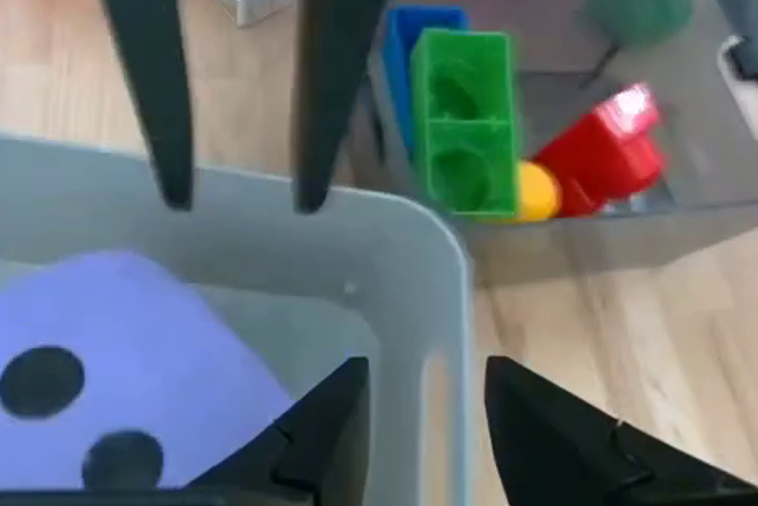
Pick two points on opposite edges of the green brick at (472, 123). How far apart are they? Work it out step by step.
Physical size ≈ 3.4 cm
Endpoints: (415, 126), (516, 121)
Size in the image = √((516 - 415)² + (126 - 121)²) = 101 px
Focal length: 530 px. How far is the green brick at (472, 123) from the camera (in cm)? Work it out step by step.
Depth = focal length · physical size / size in the image = 530 · 3.4 / 101 = 17.8 cm
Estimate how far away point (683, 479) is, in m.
0.058
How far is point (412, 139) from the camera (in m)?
0.184
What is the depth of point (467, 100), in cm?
18.8
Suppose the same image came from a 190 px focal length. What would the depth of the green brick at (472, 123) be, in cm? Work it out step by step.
Depth = focal length · physical size / size in the image = 190 · 3.4 / 101 = 6.4 cm
